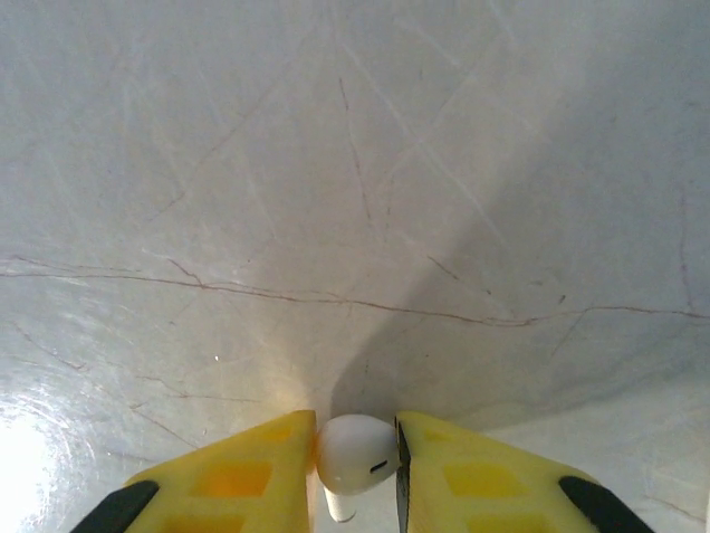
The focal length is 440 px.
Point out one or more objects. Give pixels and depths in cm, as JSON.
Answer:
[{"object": "white earbud", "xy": [355, 449], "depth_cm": 8.4}]

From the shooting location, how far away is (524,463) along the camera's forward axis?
0.068 meters

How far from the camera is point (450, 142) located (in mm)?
67

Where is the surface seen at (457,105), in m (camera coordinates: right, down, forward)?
(0.015, -0.023, 0.064)

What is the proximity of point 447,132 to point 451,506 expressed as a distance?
0.052 metres

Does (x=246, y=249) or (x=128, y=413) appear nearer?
(x=246, y=249)

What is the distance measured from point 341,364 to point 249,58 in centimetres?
5.6

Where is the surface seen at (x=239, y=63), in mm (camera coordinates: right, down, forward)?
(-17, -30, 64)

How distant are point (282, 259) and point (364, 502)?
0.065 metres

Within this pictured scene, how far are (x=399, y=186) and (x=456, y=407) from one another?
47mm

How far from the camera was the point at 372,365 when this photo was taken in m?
0.086

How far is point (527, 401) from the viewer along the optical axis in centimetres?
8.6

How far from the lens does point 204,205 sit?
7.5 centimetres

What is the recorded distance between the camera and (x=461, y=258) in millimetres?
75

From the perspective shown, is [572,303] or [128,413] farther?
[128,413]

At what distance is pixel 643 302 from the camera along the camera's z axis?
0.075 meters

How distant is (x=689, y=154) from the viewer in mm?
64
